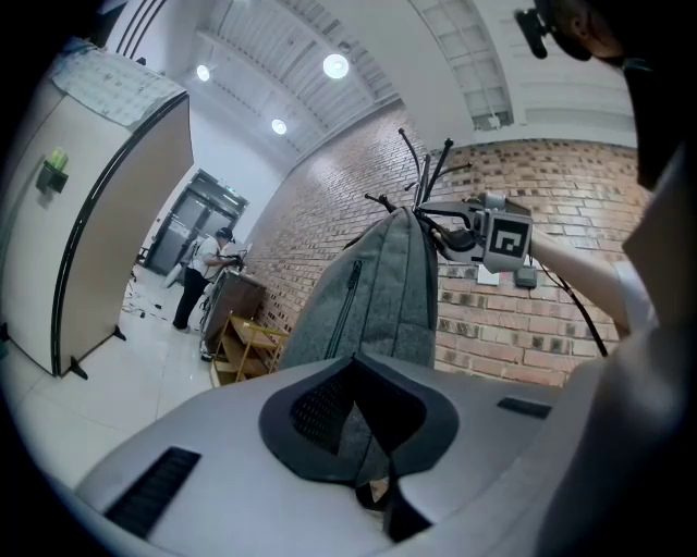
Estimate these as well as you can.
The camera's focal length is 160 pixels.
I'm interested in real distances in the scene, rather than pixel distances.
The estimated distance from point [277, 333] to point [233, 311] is 855 millimeters.
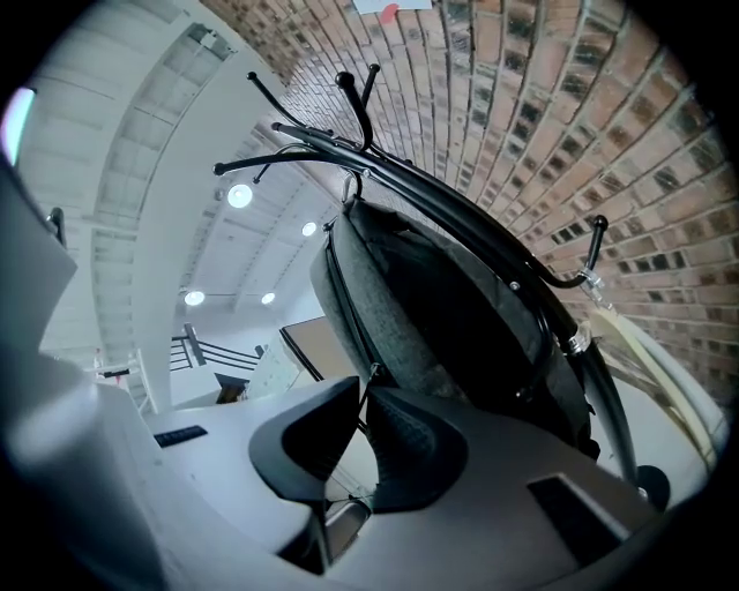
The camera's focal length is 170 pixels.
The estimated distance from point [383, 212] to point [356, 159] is 136 millimeters.
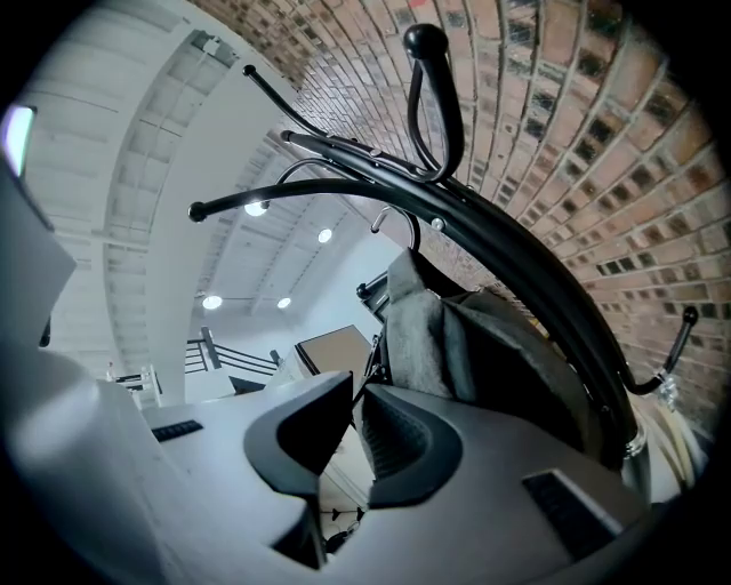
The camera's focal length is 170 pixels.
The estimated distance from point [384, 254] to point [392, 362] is 4906 millimeters.
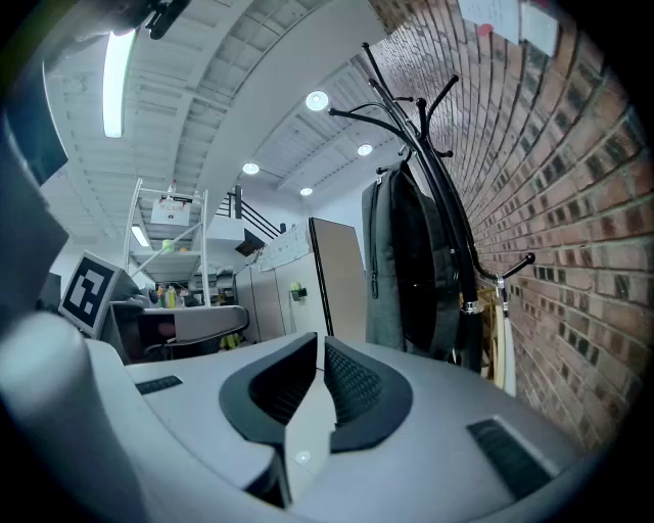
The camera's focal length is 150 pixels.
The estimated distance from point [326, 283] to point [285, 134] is 4460 millimeters.
